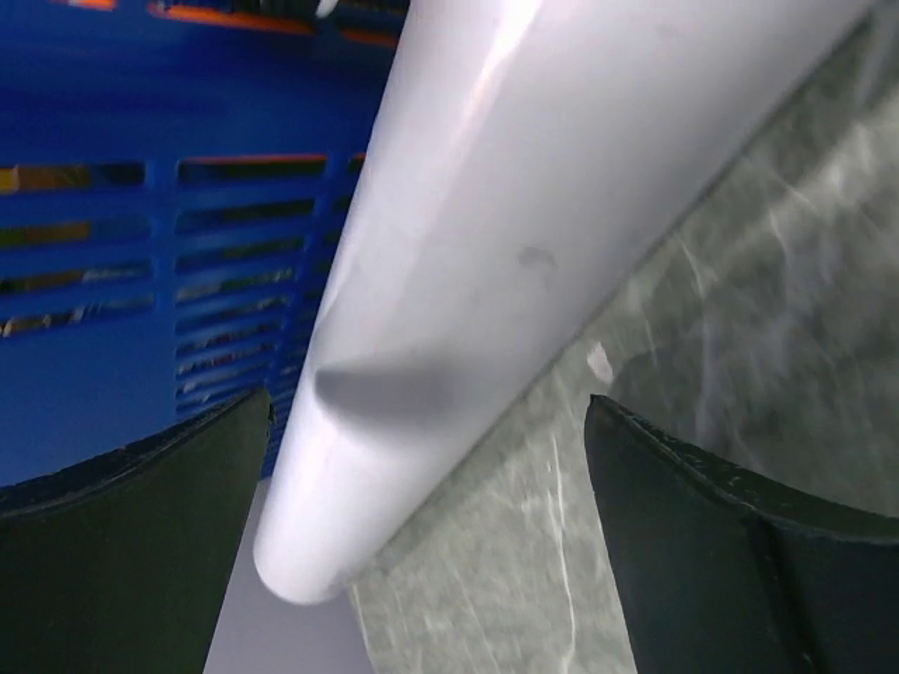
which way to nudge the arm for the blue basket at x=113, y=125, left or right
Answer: left
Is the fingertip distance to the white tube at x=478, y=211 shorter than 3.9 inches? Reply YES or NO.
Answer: YES
